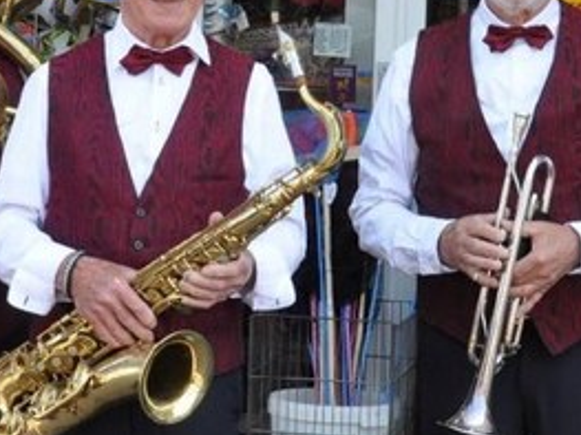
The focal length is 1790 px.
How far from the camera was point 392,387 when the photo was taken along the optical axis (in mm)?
5625

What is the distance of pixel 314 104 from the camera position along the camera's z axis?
3283 mm

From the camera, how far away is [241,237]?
3.23 m

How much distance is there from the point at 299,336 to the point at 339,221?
0.43 metres

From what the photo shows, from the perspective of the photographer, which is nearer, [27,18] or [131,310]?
[131,310]

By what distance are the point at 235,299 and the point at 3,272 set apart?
0.43 metres

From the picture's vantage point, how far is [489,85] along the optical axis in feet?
11.5

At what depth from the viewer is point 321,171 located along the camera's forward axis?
3.31 m

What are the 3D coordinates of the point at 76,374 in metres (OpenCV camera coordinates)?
(-0.39, 0.29, 3.26)

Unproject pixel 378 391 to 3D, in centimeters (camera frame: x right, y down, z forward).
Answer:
(28, 56, 570)

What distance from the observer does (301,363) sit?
5850mm

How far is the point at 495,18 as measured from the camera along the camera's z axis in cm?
358

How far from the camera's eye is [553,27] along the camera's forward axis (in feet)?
11.7

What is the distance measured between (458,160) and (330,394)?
2311 mm

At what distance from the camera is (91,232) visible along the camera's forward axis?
328cm

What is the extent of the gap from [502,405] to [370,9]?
2790 millimetres

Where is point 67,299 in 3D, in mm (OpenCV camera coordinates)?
(-408, 149, 3263)

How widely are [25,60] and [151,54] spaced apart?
81 cm

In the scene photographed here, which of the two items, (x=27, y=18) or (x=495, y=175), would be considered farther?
(x=27, y=18)

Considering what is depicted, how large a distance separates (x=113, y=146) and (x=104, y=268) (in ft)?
0.81

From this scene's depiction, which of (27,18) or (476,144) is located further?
(27,18)
